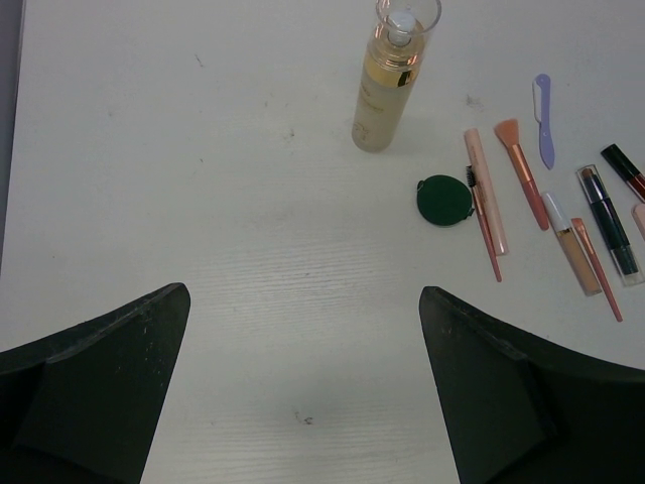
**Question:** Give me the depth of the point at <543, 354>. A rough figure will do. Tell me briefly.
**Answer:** The estimated depth of the point at <543, 354> from the camera is 3 inches.

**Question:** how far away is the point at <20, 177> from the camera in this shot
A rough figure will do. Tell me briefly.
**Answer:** From where the picture was taken, the point at <20, 177> is about 15 inches away.

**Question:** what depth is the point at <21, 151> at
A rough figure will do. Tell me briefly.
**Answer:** The z-distance from the camera to the point at <21, 151> is 16 inches.

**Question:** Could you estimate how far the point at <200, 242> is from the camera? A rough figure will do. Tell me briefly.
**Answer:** The point at <200, 242> sits 15 inches from the camera.

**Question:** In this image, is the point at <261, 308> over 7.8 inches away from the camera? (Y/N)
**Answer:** Y

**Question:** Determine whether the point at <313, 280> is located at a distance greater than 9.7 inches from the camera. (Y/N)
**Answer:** Y

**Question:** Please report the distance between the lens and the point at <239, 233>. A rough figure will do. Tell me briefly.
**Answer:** The camera is separated from the point at <239, 233> by 15 inches.

